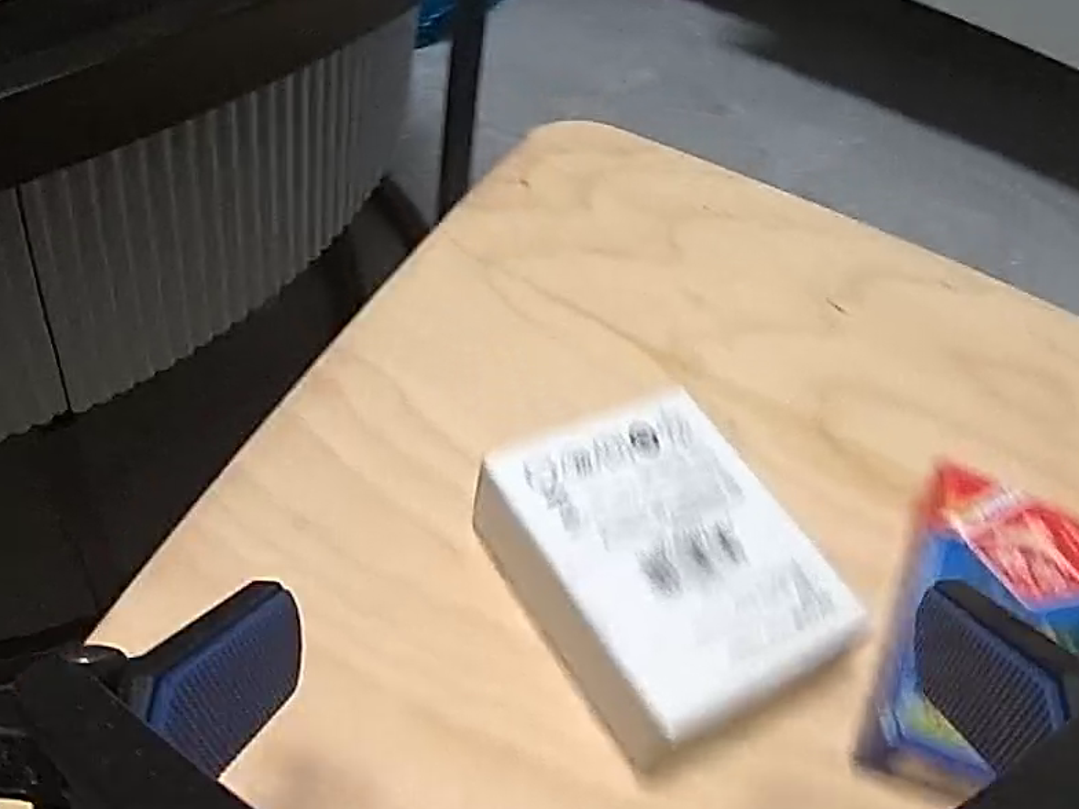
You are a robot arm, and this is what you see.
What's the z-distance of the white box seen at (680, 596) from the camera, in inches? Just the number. 8.3
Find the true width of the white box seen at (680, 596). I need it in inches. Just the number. 2.4
